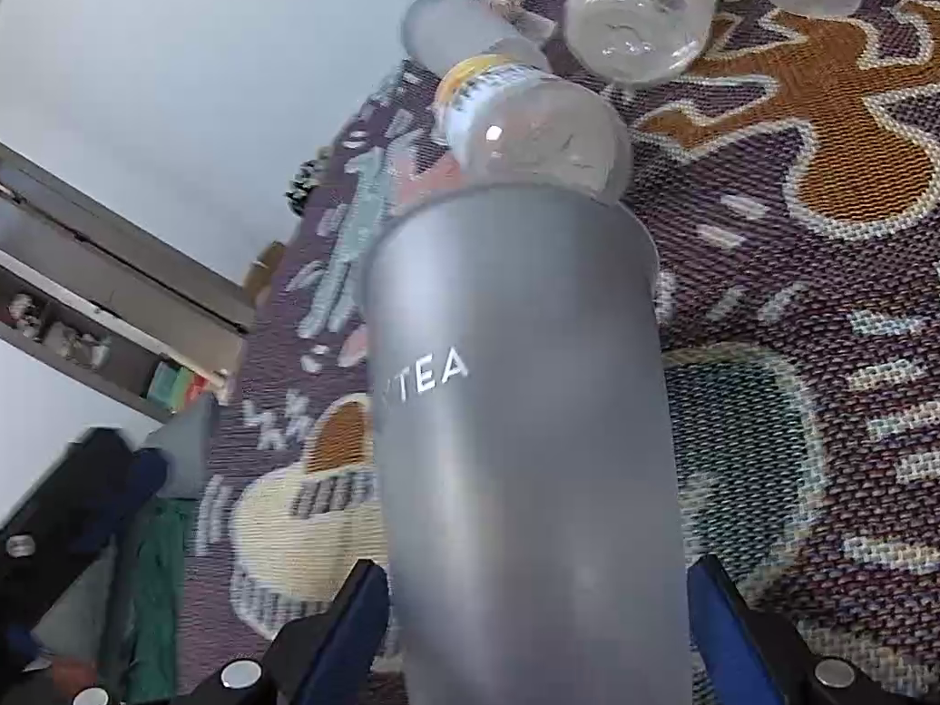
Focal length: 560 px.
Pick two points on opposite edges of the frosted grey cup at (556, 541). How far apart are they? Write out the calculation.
Real size ≈ 6.0 cm
Edges: (388, 558), (682, 529)
Size in the image = sqrt((682 - 388)^2 + (558 - 529)^2) = 295 px
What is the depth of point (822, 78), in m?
0.166
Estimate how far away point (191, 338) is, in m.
2.811
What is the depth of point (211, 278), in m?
2.442
